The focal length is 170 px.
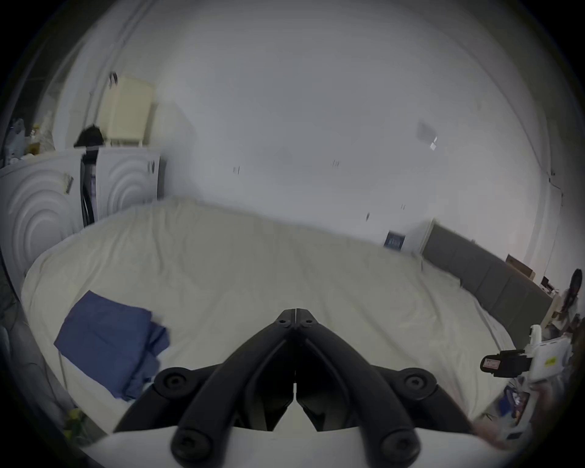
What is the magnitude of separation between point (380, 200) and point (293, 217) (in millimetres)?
646

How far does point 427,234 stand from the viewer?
3.773 ft

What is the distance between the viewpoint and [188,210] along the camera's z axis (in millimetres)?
937

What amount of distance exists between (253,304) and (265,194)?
85.4cm

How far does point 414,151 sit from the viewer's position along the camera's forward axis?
1.016m

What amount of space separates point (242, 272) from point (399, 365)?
1.788 feet

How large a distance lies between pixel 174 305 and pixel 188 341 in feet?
0.347

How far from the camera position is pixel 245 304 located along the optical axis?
415 millimetres

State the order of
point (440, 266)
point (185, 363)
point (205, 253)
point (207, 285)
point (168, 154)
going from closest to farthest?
point (185, 363), point (207, 285), point (205, 253), point (440, 266), point (168, 154)

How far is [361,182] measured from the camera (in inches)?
43.52

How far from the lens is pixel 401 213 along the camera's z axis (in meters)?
1.162

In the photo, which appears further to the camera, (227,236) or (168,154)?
(168,154)

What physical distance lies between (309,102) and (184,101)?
97.0cm

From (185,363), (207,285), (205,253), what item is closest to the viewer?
(185,363)

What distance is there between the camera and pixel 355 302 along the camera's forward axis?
558 millimetres

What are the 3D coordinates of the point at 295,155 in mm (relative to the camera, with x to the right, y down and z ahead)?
(17, -518, 1064)

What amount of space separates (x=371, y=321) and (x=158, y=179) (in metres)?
1.654

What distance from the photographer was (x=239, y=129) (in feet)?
3.305

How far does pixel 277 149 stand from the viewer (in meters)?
1.053

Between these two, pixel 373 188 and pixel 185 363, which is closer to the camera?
pixel 185 363

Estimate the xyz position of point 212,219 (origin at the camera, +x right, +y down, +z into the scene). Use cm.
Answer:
(-45.5, -8.5, 91.6)

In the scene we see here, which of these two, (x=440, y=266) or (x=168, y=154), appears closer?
(x=440, y=266)

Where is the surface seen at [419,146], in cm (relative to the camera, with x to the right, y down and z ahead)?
(98.5, -68.3, 100.0)
